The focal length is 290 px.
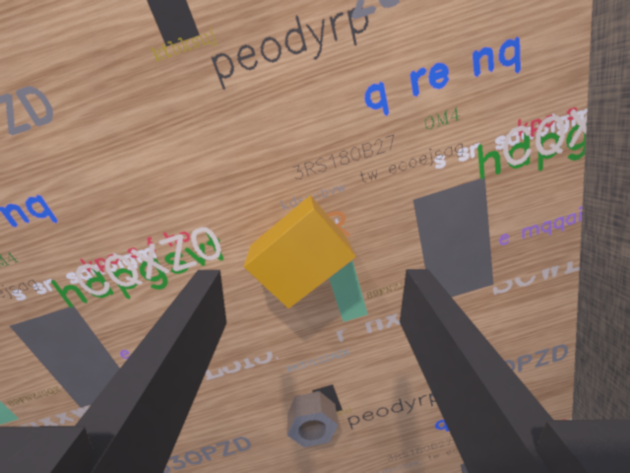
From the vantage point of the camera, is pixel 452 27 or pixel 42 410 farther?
pixel 42 410

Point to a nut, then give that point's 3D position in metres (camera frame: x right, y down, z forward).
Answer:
(309,411), at (-0.004, 0.122, 0.202)

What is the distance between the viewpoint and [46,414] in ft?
0.670

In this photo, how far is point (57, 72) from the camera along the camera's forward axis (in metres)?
0.133

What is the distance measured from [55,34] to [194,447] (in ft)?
0.897

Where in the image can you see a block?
[298, 253]

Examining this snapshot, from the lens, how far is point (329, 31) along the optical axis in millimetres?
135

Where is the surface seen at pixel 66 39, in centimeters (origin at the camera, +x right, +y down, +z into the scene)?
(-11.0, -8.7, 12.9)

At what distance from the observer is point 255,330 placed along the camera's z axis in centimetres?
19.2

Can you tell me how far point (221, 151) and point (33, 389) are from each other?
0.209 metres

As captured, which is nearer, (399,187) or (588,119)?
(399,187)

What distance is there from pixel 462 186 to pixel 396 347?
0.385ft

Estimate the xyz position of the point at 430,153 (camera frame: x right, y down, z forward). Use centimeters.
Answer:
(6.3, -4.6, 15.9)

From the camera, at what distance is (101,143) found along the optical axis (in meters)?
0.145

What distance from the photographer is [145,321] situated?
7.22 inches

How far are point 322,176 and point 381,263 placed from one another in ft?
0.216

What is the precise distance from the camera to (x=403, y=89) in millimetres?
147

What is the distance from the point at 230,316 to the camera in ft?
0.613

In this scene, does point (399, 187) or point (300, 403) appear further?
point (300, 403)
